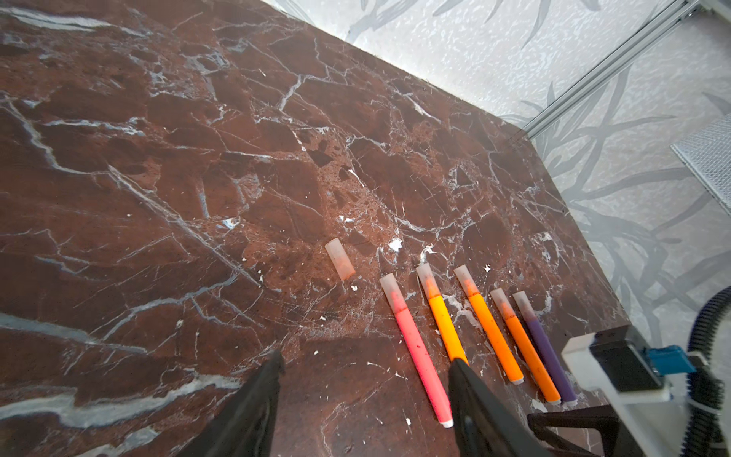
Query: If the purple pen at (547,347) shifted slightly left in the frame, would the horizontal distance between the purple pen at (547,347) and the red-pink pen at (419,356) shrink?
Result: yes
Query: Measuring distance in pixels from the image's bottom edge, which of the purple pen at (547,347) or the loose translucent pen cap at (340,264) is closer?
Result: the purple pen
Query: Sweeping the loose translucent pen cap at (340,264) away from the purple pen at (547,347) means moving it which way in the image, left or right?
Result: left
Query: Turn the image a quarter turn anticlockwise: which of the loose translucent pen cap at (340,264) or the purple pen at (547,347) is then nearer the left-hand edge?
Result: the loose translucent pen cap
